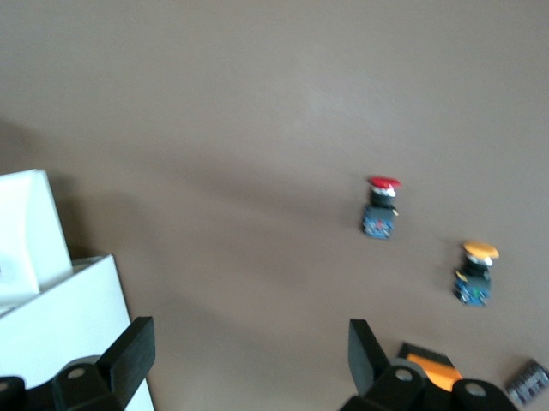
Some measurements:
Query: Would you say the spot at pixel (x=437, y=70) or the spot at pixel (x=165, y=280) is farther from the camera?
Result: the spot at pixel (x=165, y=280)
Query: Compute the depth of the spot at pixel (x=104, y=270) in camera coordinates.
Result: 467 mm
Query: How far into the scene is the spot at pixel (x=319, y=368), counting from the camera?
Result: 513 mm
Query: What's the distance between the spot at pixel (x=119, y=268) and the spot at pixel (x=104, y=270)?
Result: 40 mm
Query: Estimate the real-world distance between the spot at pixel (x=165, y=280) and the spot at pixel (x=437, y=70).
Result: 477 mm
